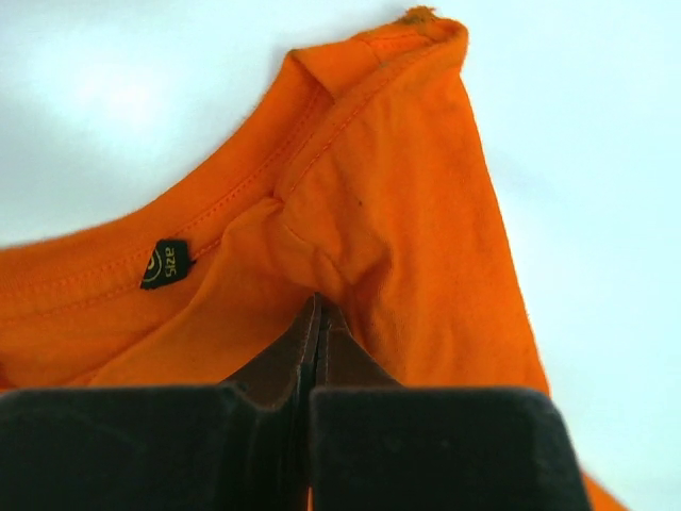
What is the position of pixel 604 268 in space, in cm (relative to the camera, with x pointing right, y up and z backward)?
(11.1, -0.3, -17.5)

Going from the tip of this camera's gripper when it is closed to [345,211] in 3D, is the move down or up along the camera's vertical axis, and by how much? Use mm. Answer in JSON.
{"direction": "up", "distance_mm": 35}

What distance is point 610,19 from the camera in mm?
143

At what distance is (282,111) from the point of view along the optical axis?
0.423 ft

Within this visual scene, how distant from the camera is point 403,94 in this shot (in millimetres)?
130

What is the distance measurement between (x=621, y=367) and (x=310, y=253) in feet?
0.537

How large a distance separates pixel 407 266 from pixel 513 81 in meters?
0.073

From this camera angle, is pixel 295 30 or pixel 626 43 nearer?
pixel 295 30

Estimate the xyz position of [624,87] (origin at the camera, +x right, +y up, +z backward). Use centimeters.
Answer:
(10.4, 6.4, -15.2)

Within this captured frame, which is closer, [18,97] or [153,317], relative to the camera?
[18,97]

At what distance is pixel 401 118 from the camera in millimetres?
133

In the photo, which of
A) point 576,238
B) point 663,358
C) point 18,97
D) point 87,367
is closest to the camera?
point 18,97

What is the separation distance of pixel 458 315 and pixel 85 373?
0.436 ft

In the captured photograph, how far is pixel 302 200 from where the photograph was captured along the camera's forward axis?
0.133m

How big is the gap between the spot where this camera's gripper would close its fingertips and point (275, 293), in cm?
2.0

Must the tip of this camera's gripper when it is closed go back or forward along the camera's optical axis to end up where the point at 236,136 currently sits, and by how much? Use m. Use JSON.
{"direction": "back", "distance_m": 0.020}

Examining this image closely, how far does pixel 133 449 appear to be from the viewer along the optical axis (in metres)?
0.031

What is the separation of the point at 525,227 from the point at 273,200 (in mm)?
96

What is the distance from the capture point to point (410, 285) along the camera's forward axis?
14.6cm

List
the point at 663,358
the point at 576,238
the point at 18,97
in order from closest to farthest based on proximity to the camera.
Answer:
the point at 18,97 < the point at 576,238 < the point at 663,358

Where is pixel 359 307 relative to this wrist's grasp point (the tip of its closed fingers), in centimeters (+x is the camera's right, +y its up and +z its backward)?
(1.2, 0.2, 0.0)

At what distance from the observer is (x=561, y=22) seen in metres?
0.139

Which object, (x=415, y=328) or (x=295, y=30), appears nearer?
(x=295, y=30)

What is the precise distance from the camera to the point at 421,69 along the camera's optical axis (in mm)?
130

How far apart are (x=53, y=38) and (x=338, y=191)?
86 millimetres

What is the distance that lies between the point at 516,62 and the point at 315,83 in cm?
6.9

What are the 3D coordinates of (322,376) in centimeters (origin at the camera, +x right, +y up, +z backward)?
(-0.4, -2.3, -8.3)
